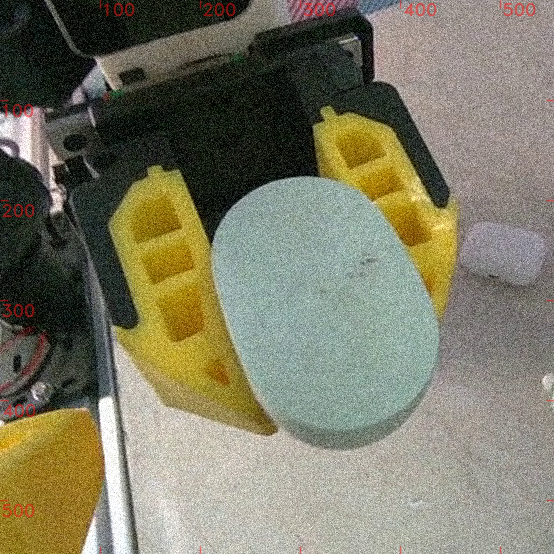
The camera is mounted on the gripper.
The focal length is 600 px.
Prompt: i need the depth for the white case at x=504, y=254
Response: 435 millimetres.

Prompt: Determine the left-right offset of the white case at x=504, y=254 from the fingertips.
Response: 99 millimetres to the right.

